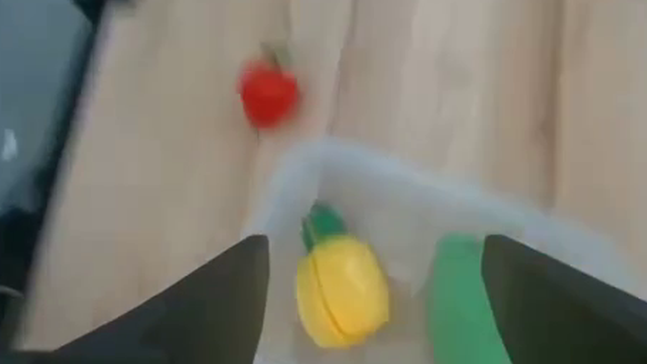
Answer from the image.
Pixel 363,137 is how far from the camera in mm? Roughly is fine. -> Pixel 363,137 sits about 296 millimeters away.
Depth to pixel 258,80, please. (Unit: mm) Roughly is fine. -> 295 millimeters or so.
how far is pixel 363,137 from the toy pineapple at 341,295 in real life
(Unit: mm) Roughly is fine. -> Around 106 millimeters, point to point.
what's the real distance pixel 314,7 to pixel 299,60
(Unit: mm) Roughly is fine. -> I'd say 42 millimeters.
What is the distance between the camera and the toy pineapple at 341,295 in mm? Roughly is fine. -> The depth is 236 millimeters.
Determine the distance from pixel 258,80 to pixel 354,27. (Unit: mm) Roughly is fine. -> Approximately 79 millimeters.
